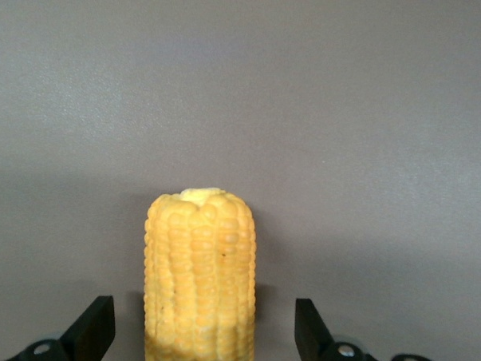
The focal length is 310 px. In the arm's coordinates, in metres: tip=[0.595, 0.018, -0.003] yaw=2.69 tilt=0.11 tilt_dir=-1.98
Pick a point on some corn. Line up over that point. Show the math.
Corn: pixel (200, 283)
Spot straight below the gripper: (207, 305)
Gap right in the picture ~ 0.001 m
Gap up in the picture ~ 0.024 m
Picture right, in the arm's axes = (cos(yaw), sin(yaw)) = (cos(2.69), sin(2.69)) = (-0.900, 0.436)
Picture up, in the arm's axes = (-sin(yaw), cos(yaw)) = (-0.436, -0.900)
Move = gap right * picture right + gap up * picture up = 0.001 * (-0.900, 0.436) + 0.024 * (-0.436, -0.900) = (-0.011, -0.021) m
Goal = tip + move = (0.595, 0.018) + (-0.011, -0.021) = (0.584, -0.003) m
Length of the move = sqrt((-0.011)**2 + (-0.021)**2) = 0.024 m
Lined up before the move (within 0.02 m)? 0.024 >= 0.02, so no
